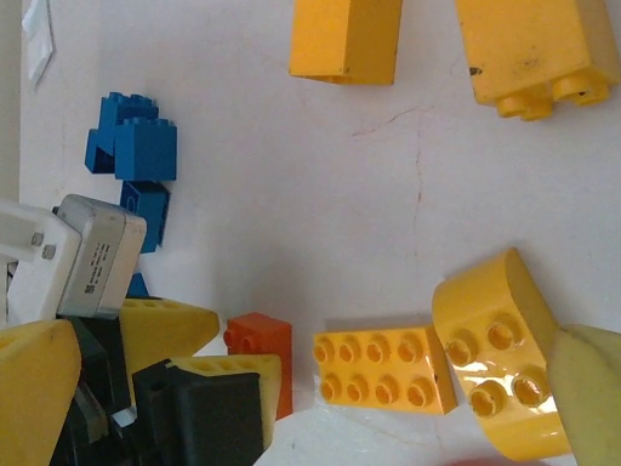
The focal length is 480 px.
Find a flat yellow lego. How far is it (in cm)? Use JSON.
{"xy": [388, 371], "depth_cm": 19.0}
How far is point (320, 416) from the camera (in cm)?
23.3
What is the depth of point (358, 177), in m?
0.214
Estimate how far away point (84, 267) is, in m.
0.177
